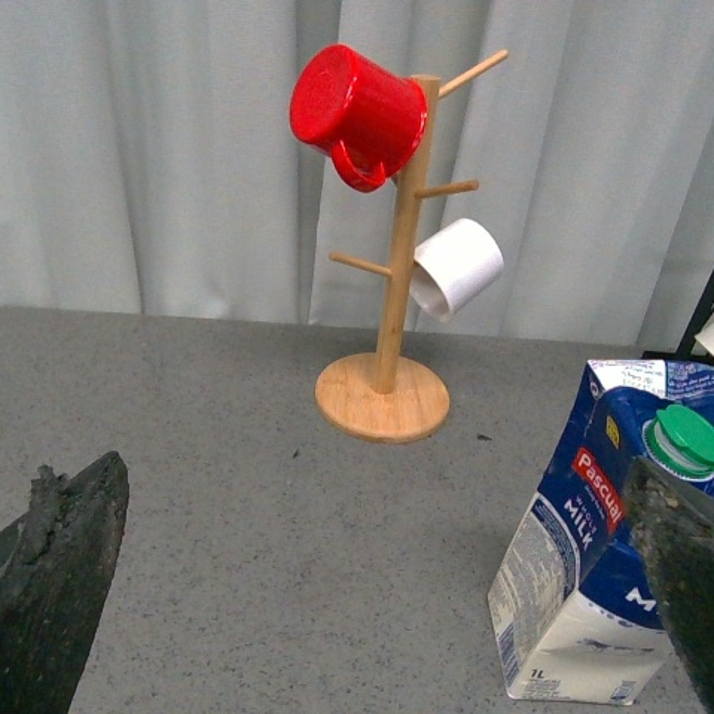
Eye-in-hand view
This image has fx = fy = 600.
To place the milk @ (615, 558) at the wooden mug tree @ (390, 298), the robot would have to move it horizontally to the left in the image.
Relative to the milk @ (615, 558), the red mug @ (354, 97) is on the left in the image.
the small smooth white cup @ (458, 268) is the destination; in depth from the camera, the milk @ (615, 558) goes farther
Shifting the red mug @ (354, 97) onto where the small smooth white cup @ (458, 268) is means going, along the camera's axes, 95 mm to the right, 87 mm down and 126 mm forward.
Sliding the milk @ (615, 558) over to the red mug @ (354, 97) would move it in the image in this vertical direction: up.
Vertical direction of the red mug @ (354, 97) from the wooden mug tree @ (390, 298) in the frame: up
